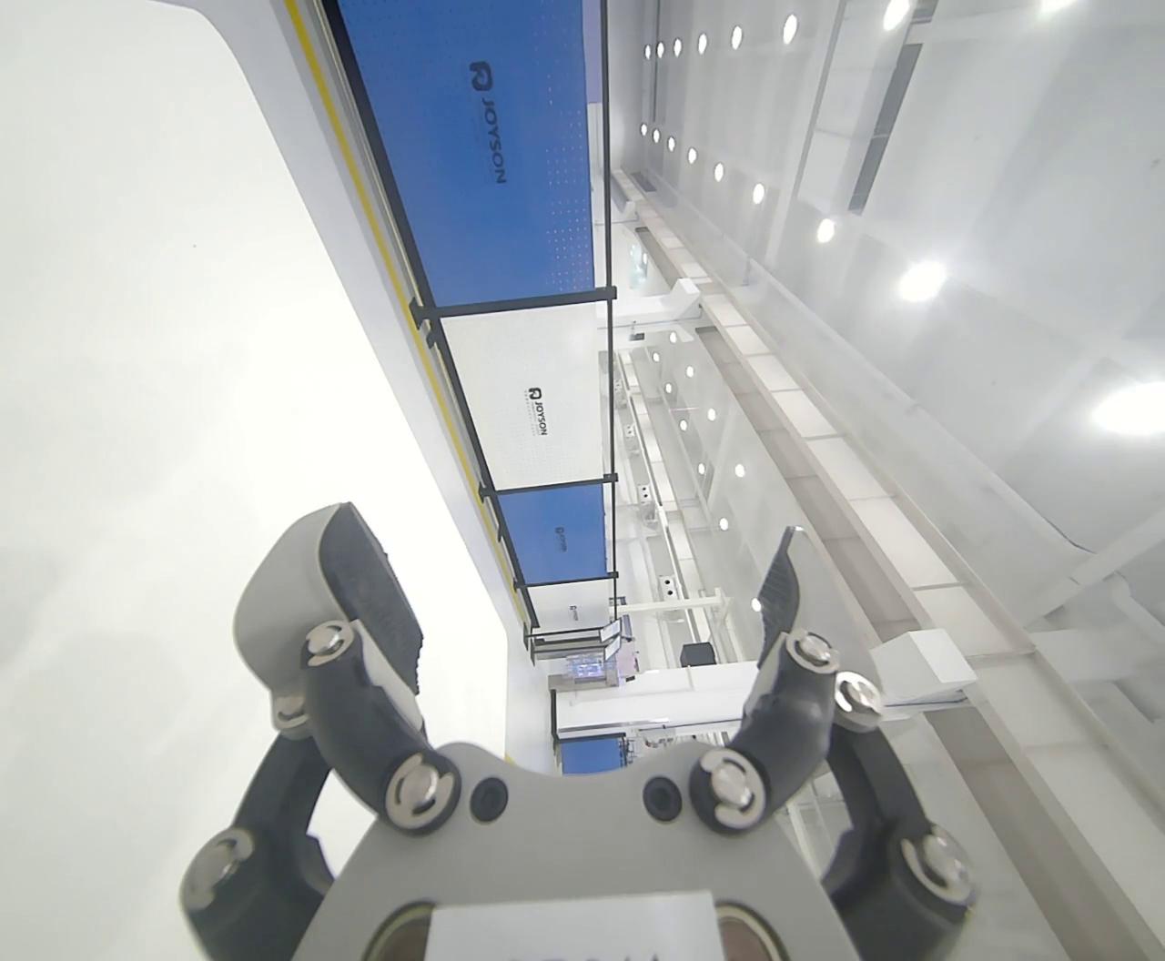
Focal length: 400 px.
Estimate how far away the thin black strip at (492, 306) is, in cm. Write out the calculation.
Actual size: about 87.1 cm
Endpoints: (421, 315), (616, 292)
Apparent size = sqrt((616 - 421)^2 + (315 - 292)^2) = 196 px
Depth = focal length * actual size / apparent size = 400 * 87.1 / 196 = 177.8 cm
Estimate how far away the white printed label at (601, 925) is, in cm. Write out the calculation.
Actual size: about 3.4 cm
Endpoints: (430, 925), (716, 925)
Apparent size = 716 - 430 = 286 px
Depth = focal length * actual size / apparent size = 400 * 3.4 / 286 = 4.8 cm
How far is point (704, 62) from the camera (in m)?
5.650
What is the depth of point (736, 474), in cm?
492.1
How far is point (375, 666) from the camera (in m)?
0.080
